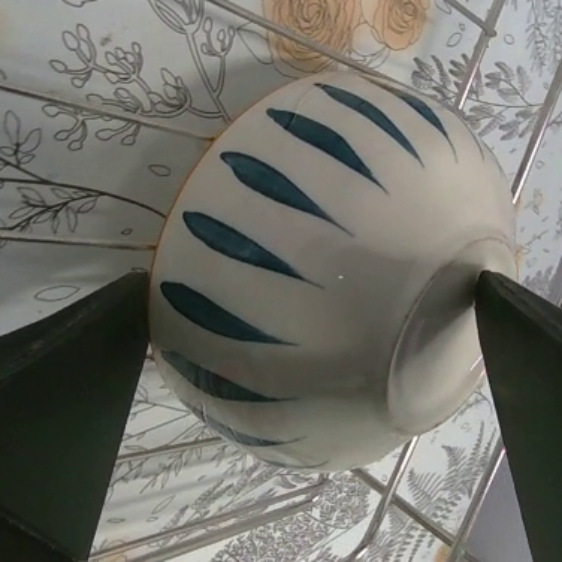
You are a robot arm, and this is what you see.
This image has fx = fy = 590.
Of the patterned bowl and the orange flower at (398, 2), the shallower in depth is the patterned bowl.
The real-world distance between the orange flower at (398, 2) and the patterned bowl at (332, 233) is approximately 11.7 cm.
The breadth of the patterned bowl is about 7.7 cm.
